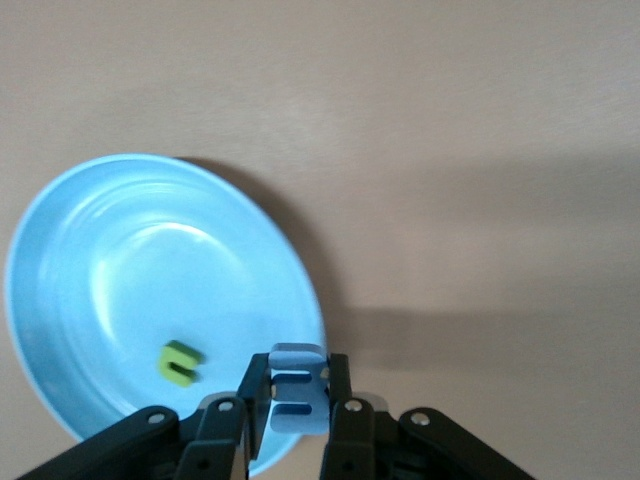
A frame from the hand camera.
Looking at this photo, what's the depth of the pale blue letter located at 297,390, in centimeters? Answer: 15.0
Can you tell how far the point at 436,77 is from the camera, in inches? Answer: 7.2
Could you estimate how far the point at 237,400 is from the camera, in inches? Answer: 4.7
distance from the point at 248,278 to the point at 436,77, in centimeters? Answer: 14.2
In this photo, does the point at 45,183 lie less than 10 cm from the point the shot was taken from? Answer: No.
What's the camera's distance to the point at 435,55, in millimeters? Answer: 181
